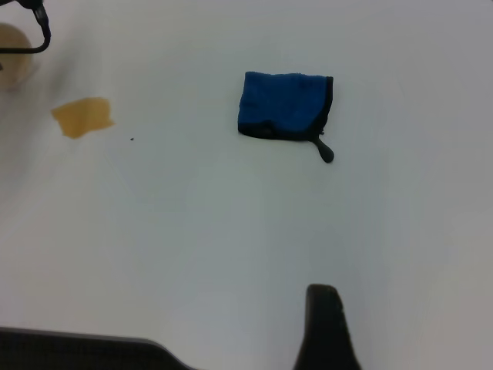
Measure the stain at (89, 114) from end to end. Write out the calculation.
True size ≈ 6.7 cm
Edge pixels: (60, 125), (110, 107)
Apparent size = √((110 − 60)² + (125 − 107)²) = 53 px
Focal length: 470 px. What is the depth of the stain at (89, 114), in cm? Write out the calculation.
Distance from the camera = focal length × true size / apparent size = 470 × 6.7 / 53 = 59.4 cm
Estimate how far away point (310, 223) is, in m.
0.53
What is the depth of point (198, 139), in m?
0.59
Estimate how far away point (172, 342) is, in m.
0.46
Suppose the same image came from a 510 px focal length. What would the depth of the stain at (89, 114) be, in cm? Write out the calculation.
Distance from the camera = focal length × true size / apparent size = 510 × 6.7 / 53 = 64.5 cm
